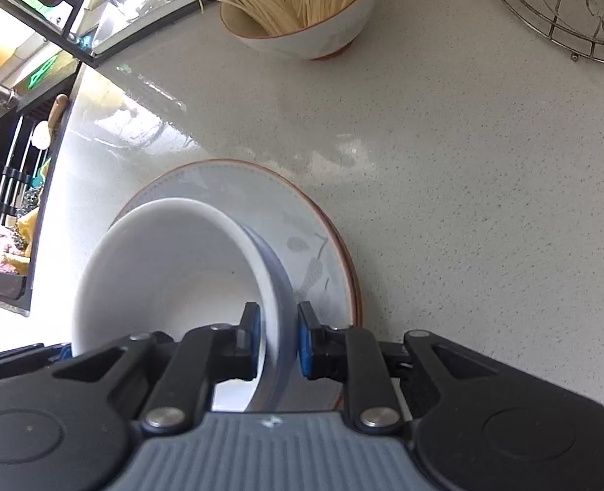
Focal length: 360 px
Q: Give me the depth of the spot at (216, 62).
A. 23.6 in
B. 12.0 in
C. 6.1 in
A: B
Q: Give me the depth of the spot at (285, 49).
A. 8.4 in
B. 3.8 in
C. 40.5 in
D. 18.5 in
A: A
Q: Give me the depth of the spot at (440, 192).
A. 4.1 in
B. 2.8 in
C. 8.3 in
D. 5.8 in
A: C
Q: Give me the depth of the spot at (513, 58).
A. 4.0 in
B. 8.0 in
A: B
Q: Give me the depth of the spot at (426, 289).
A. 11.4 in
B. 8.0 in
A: B
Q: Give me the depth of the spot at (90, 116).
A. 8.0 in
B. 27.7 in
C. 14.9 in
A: C
